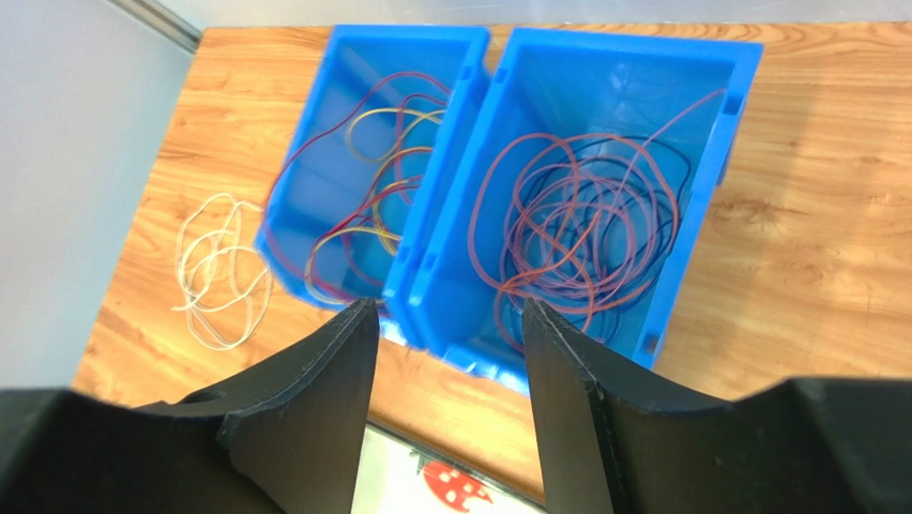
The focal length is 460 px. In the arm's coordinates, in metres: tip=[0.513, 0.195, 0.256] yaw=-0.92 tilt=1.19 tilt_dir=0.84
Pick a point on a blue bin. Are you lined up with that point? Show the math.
Blue bin: at (583, 82)
Where the gripper would land, going straight down: (581, 350)
Error right in the picture ≈ 0.029 m
Error up in the picture ≈ 0.182 m
Picture right, in the arm's axes = (cos(yaw), sin(yaw)) = (cos(-0.92), sin(-0.92)) = (0.606, -0.796)
Picture up, in the arm's axes = (-sin(yaw), cos(yaw)) = (0.796, 0.606)
Move = error right × picture right + error up × picture up = 0.029 × (0.606, -0.796) + 0.182 × (0.796, 0.606) = (0.162, 0.087) m
Goal = tip + move = (0.513, 0.195) + (0.162, 0.087) = (0.675, 0.282) m
Length of the move = √(0.162² + 0.087²) = 0.184 m
Lined up (within 0.02 m)? 0.184 ≥ 0.02, so no
